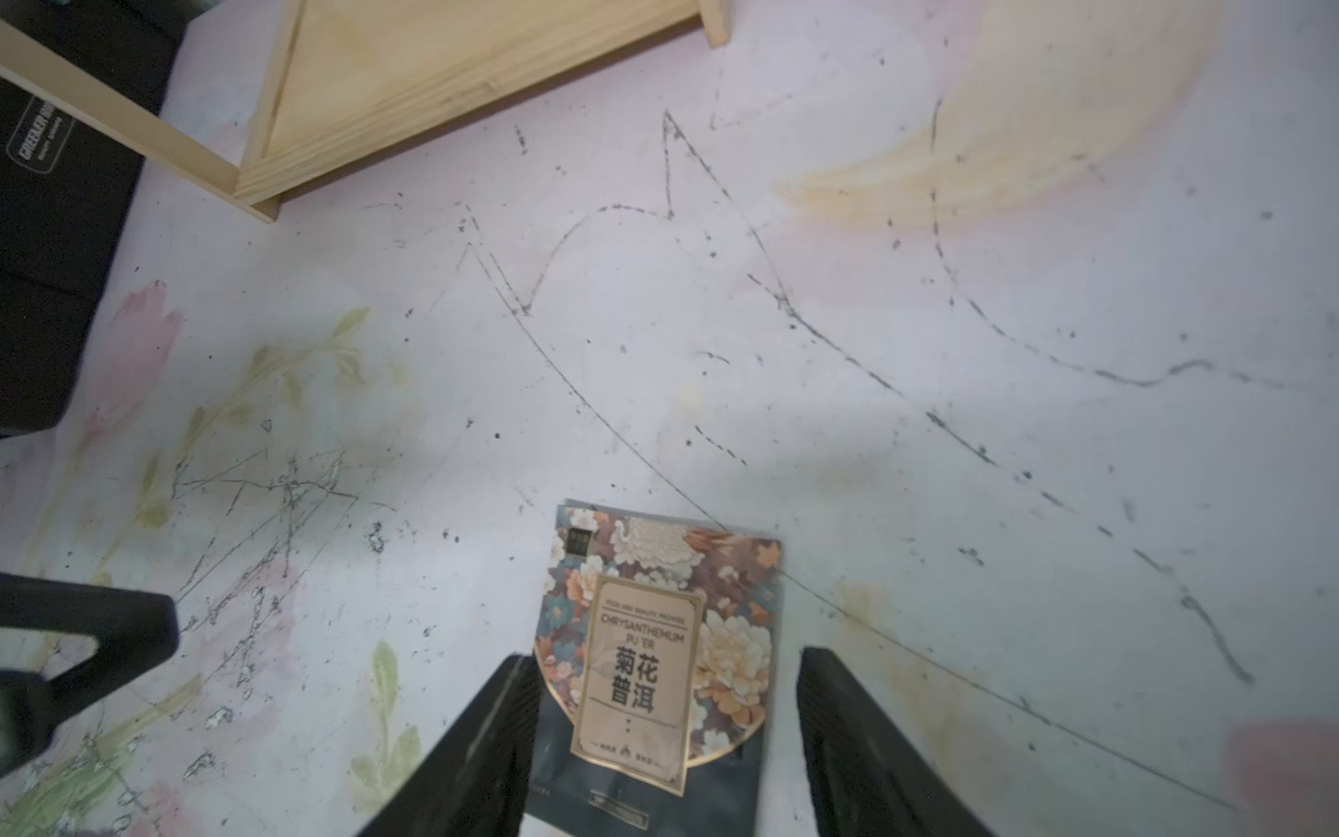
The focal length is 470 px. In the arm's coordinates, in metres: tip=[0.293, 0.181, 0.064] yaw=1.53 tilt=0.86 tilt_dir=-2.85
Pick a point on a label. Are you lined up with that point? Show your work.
Label: at (630, 734)
Spot straight below the gripper: (725, 648)
Error right in the picture ≈ -0.031 m
Error up in the picture ≈ -0.023 m
Picture right, in the arm's axes = (cos(yaw), sin(yaw)) = (cos(1.53), sin(1.53)) = (0.041, 0.999)
Picture up, in the arm's axes = (-sin(yaw), cos(yaw)) = (-0.999, 0.041)
Move = error right * picture right + error up * picture up = -0.031 * (0.041, 0.999) + (-0.023) * (-0.999, 0.041) = (0.022, -0.032) m
New position = tip + move = (0.293, 0.181) + (0.022, -0.032) = (0.315, 0.149) m
Length of the move = sqrt(0.022^2 + (-0.032)^2) = 0.039 m
Lined up (within 0.02 m)? 0.039 >= 0.02, so no
